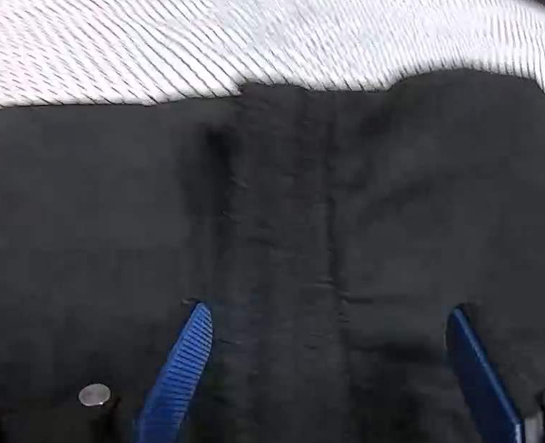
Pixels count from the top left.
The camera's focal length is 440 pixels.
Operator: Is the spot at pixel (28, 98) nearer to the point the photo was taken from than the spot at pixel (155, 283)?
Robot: no
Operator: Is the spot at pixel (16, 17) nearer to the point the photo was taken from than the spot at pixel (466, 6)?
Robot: yes
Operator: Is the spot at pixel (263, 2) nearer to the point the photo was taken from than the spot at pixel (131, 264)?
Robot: no
